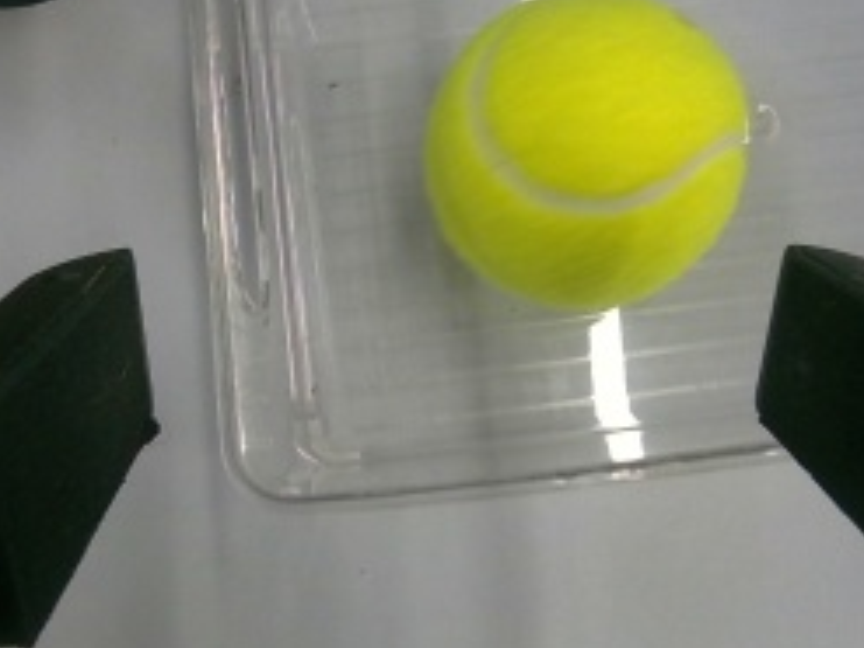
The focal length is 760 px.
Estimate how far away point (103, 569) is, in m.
0.192
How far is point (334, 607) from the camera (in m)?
0.188
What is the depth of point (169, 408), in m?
0.198
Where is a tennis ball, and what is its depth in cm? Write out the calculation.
Pixel: (585, 152)
Edge pixels: (470, 264), (702, 31)
Size in the image = √((702 - 470)² + (264 - 31)²) = 329 px
True size ≈ 6.3 cm
Distance from the camera = focal length × true size / size in the image = 760 × 6.3 / 329 = 14.6 cm
